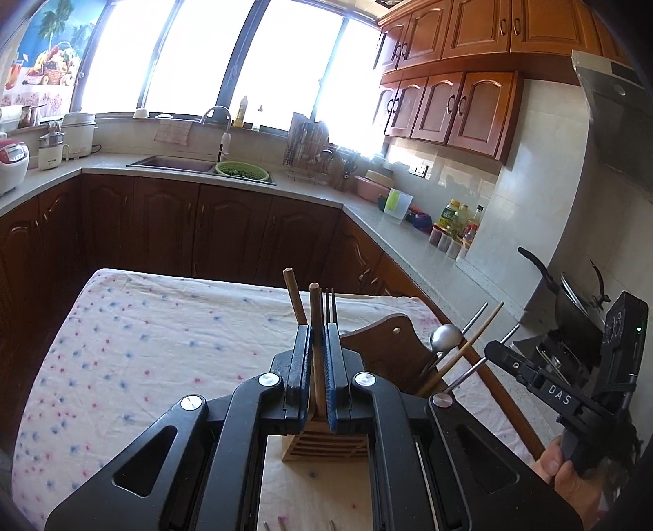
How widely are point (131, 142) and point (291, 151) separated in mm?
1134

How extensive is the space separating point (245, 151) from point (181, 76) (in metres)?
0.842

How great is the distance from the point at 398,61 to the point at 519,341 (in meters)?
1.561

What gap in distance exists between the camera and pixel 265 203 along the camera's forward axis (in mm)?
1170

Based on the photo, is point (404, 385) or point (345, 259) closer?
point (404, 385)

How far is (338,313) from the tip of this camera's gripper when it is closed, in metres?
0.378

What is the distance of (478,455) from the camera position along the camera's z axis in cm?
4.1

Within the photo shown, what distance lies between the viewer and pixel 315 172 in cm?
151.8

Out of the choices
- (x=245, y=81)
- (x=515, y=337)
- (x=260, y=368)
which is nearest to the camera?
(x=260, y=368)

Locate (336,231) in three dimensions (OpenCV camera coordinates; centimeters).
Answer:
(11.6, -19.1, 130.6)

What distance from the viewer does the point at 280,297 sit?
1.613 feet

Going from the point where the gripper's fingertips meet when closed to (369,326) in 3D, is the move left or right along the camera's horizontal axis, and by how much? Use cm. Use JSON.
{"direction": "right", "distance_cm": 4.9}

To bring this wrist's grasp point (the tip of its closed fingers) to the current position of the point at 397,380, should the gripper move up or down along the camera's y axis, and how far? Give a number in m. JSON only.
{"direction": "down", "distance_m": 0.083}

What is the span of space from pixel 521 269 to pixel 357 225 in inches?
27.91

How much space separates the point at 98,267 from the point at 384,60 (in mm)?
2222

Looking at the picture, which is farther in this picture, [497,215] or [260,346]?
[497,215]

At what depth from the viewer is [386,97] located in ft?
4.606

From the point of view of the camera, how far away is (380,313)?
0.540 meters

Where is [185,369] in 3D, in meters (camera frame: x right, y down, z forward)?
(-0.173, 0.136, 0.288)

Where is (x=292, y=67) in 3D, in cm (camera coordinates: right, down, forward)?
(-16.2, -147.0, 140.7)

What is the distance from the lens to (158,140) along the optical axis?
1.273m

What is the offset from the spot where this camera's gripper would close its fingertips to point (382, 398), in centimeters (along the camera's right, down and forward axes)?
(2.0, 0.4, -6.5)

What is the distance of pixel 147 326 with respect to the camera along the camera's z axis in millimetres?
323

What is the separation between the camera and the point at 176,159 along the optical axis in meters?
1.287

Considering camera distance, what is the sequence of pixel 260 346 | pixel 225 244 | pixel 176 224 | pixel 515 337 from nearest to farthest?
pixel 260 346, pixel 515 337, pixel 176 224, pixel 225 244

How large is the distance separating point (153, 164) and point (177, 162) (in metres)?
0.155

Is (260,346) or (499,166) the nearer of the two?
(260,346)
